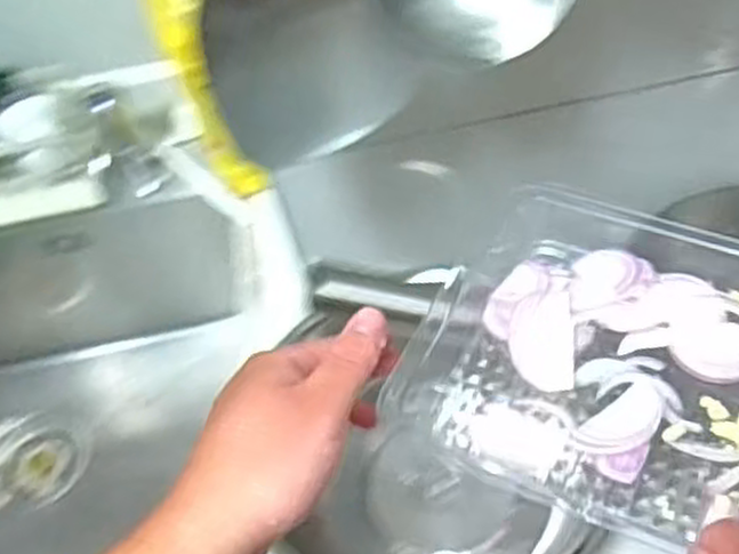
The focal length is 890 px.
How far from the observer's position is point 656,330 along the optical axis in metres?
0.440

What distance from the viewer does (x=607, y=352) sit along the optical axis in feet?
1.476

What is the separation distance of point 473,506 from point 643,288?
262 mm

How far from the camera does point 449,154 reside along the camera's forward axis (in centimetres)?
57.6

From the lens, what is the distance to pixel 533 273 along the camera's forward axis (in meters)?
0.474

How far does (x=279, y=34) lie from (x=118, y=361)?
69.7 cm

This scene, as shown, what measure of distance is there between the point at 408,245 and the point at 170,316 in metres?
0.602

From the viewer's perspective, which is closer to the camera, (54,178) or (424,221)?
(424,221)

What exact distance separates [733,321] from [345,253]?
10.41 inches

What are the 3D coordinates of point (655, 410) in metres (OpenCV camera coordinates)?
(0.138, 0.065, 0.415)

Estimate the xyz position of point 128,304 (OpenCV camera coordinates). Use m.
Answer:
(-0.290, 0.034, 1.123)

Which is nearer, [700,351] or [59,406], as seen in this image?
[700,351]

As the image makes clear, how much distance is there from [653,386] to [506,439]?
0.256 feet

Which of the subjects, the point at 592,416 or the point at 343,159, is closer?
the point at 592,416

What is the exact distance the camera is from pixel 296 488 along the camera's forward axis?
0.346 m

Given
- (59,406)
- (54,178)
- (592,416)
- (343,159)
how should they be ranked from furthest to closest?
(59,406) > (54,178) > (343,159) > (592,416)

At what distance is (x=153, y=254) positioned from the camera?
107.2 centimetres

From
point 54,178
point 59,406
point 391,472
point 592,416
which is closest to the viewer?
point 592,416

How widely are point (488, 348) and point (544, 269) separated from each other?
56 millimetres

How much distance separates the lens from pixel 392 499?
0.659m

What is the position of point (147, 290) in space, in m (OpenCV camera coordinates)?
(-0.264, 0.017, 1.110)

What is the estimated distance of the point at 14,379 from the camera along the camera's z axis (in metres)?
1.006

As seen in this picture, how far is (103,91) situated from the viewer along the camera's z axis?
81.0cm
